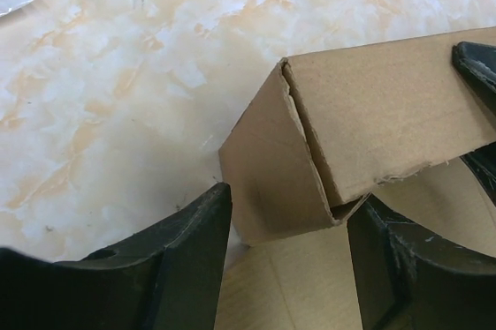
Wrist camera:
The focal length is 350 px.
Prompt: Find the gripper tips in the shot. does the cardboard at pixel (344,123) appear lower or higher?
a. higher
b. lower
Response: a

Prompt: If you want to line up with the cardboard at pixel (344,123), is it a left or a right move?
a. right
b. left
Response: a

